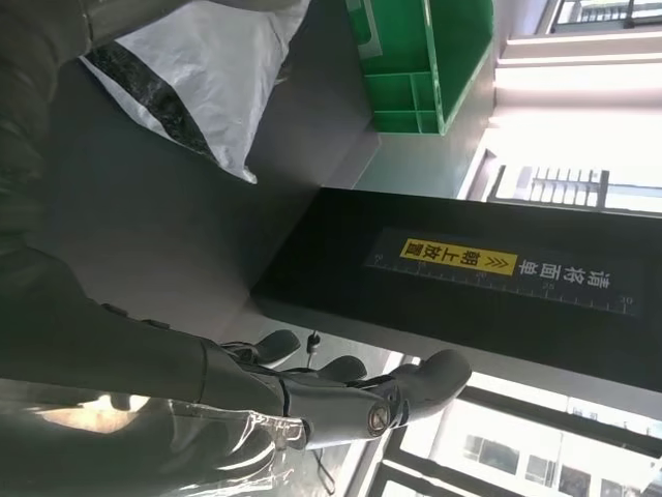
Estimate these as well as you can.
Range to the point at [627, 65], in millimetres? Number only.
3159
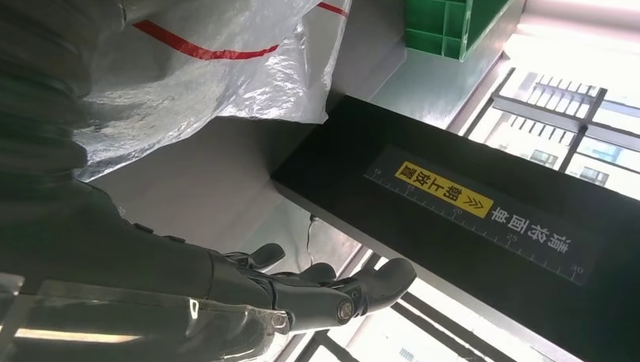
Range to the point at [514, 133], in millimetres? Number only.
3425
